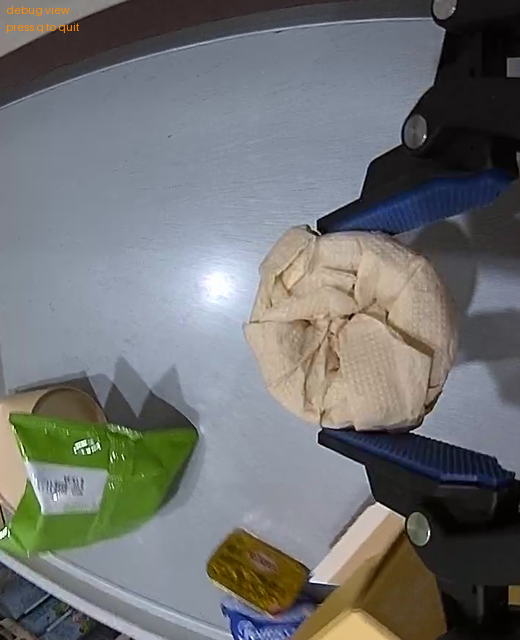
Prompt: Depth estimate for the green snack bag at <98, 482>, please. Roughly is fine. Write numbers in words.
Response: Nineteen centimetres

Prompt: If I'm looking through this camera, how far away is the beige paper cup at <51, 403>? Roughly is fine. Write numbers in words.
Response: Twenty-two centimetres

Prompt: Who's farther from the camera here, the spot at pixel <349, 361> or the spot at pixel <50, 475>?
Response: The spot at pixel <50, 475>

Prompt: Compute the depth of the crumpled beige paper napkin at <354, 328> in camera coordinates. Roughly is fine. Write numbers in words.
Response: Eleven centimetres

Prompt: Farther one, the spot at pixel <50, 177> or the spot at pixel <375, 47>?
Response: The spot at pixel <50, 177>

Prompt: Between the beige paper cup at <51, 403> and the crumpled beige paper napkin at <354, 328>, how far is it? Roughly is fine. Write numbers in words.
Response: Eighteen centimetres

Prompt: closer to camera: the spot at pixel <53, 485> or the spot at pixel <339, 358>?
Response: The spot at pixel <339, 358>

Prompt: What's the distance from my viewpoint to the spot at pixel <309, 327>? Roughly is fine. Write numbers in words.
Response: Eleven centimetres

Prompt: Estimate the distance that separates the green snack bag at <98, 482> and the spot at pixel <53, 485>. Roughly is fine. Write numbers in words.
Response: Two centimetres

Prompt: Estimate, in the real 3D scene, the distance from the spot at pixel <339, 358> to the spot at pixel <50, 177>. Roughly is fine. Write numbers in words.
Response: Twenty-one centimetres

